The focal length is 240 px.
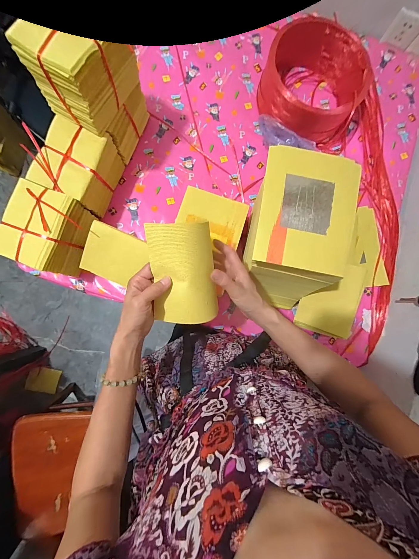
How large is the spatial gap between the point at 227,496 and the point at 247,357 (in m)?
0.254

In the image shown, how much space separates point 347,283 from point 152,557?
0.543 metres

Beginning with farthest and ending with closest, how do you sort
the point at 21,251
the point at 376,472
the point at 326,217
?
1. the point at 21,251
2. the point at 326,217
3. the point at 376,472

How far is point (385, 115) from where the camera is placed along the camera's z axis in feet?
2.371

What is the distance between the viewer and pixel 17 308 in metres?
1.269

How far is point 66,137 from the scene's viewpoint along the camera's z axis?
506 millimetres

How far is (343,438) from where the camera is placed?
207mm

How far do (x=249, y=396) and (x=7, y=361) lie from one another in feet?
4.289

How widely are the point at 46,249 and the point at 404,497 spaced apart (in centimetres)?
59.8

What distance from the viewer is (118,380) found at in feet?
1.123

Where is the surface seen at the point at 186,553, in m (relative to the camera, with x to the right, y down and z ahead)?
(-0.016, 0.185, 0.159)

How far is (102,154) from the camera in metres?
0.518

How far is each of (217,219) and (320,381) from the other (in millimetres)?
399

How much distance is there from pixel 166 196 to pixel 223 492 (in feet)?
2.056

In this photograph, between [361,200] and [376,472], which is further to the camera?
[361,200]

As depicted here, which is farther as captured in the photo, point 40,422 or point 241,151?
point 40,422

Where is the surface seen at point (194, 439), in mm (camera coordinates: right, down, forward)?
(-14, 156, 229)

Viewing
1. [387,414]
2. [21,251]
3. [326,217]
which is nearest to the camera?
[387,414]

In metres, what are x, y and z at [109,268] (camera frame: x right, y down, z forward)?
(-0.224, -0.024, 0.525)

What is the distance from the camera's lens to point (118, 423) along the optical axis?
1.098ft

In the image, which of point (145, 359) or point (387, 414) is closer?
point (387, 414)

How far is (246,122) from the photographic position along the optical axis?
0.693 meters

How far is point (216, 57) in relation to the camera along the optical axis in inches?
27.61
